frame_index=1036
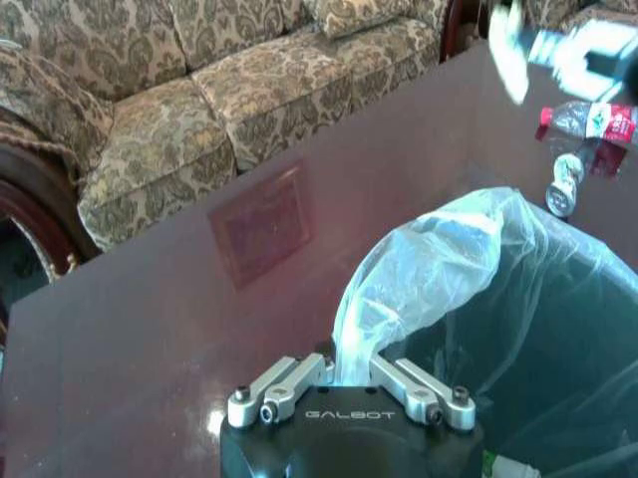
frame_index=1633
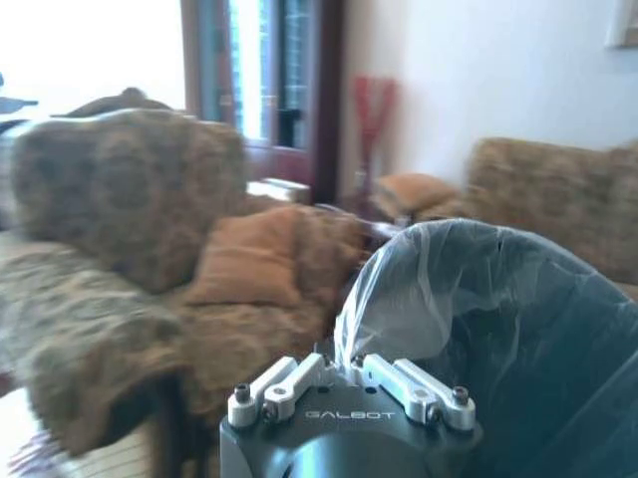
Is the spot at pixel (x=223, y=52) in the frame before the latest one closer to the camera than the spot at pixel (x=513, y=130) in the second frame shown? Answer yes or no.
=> yes
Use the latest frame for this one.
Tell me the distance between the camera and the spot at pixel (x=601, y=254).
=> 1.694 metres
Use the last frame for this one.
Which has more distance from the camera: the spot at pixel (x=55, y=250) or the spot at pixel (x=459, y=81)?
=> the spot at pixel (x=459, y=81)
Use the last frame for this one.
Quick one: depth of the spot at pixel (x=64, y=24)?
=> 2.294 metres
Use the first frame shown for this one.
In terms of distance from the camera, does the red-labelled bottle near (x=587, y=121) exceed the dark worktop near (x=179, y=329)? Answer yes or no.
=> yes
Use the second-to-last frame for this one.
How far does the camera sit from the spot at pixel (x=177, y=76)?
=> 1.522 metres
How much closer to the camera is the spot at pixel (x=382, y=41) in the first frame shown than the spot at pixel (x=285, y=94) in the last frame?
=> 1.292 metres
